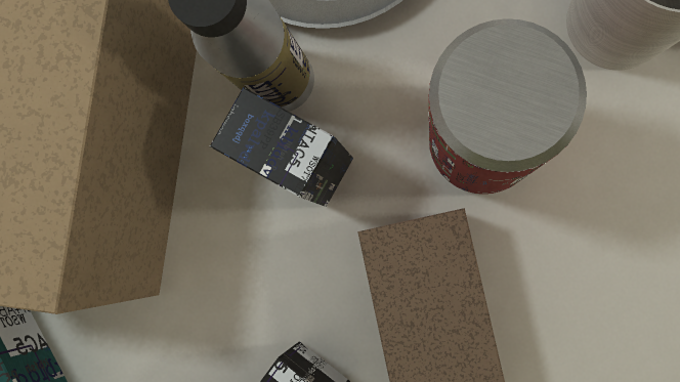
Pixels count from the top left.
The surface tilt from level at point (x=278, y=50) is 90°.
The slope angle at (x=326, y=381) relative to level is 90°.
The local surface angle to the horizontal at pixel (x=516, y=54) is 0°.
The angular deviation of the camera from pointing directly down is 10°.
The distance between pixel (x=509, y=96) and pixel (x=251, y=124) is 131 mm.
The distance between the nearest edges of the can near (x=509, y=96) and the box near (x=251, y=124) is 48 mm.
